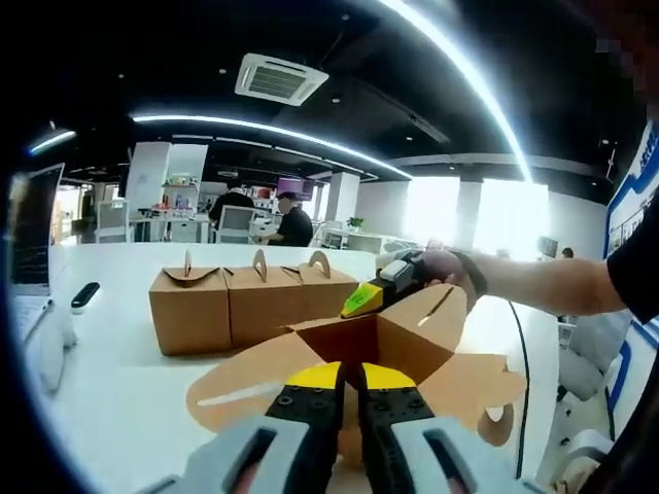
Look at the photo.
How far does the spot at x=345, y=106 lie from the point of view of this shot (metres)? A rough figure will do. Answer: approx. 2.5m
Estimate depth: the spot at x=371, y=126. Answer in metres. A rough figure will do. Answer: approx. 3.0m
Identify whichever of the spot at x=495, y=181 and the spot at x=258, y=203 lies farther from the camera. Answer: the spot at x=258, y=203
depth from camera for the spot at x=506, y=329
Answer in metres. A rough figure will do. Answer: approx. 0.4m
